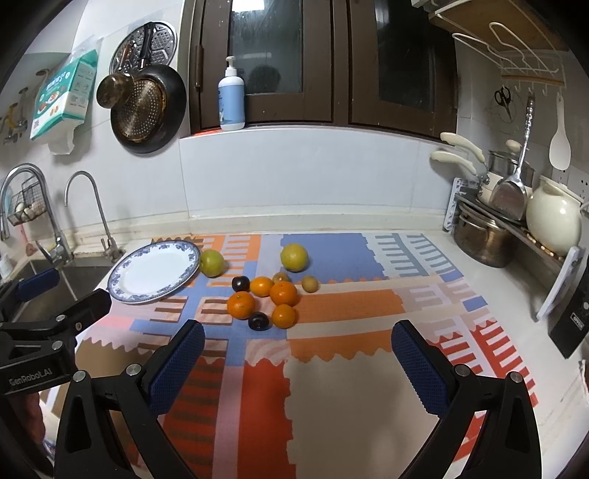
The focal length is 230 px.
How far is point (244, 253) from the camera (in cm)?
46.4
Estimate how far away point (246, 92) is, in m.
0.449
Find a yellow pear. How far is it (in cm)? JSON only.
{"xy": [294, 257], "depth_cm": 38.9}
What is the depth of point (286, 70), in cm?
42.6
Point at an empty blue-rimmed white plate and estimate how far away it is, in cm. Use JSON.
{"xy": [124, 290], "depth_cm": 33.4}
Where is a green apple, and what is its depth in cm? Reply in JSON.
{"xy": [212, 262], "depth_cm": 37.4}
